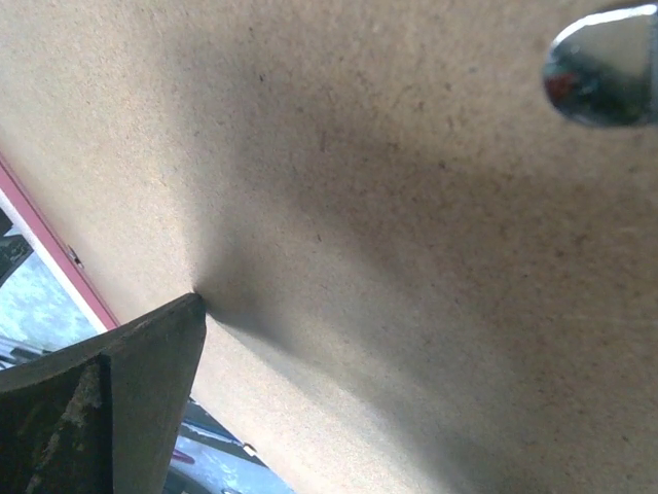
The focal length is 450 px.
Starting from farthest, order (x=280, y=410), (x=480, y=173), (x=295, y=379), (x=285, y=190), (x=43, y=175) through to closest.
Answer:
1. (x=43, y=175)
2. (x=280, y=410)
3. (x=295, y=379)
4. (x=285, y=190)
5. (x=480, y=173)

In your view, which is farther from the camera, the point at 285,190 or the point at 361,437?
the point at 361,437

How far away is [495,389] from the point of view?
0.076 m

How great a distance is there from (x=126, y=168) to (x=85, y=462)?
79mm

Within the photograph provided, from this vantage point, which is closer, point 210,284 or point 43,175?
point 210,284

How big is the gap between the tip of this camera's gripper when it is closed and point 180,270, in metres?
0.056

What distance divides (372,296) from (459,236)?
2.8 cm

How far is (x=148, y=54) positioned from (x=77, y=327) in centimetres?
44.5

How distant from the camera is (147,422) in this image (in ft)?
0.358

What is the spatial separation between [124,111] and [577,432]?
0.116 metres

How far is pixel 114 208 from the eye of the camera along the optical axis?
6.62 inches

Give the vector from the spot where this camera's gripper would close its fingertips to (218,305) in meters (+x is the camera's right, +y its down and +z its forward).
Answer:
(-0.040, 0.001, 0.001)

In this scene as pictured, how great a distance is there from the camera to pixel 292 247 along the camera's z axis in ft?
0.305

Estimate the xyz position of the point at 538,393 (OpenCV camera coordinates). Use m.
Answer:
(0.034, 0.024, 0.070)

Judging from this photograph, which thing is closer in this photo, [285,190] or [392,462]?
[285,190]

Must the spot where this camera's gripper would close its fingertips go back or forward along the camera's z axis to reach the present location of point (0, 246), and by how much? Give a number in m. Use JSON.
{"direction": "forward", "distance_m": 0.132}

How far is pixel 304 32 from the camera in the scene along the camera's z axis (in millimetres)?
56

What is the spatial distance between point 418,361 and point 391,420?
3.6 centimetres

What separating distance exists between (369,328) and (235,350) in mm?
92

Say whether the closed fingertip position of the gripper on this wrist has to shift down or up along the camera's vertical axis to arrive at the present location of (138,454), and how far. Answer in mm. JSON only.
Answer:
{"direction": "down", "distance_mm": 30}

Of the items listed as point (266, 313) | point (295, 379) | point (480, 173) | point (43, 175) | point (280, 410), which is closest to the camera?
point (480, 173)

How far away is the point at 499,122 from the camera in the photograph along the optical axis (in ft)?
0.153

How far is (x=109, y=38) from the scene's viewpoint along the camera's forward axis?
9.3 centimetres

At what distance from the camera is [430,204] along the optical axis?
0.197 feet

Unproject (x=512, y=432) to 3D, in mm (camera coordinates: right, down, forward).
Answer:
(34, 35, 82)

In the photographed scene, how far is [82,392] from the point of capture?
8.4 centimetres

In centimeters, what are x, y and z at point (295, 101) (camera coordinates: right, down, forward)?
(-0.5, -2.1, 6.6)
